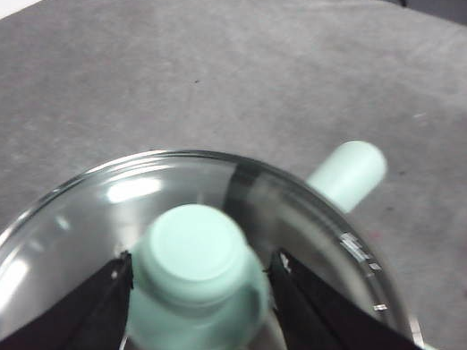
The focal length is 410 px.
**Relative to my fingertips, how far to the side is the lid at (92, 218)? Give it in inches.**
left: 2.0 inches

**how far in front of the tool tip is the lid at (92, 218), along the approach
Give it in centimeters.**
5.9 centimeters

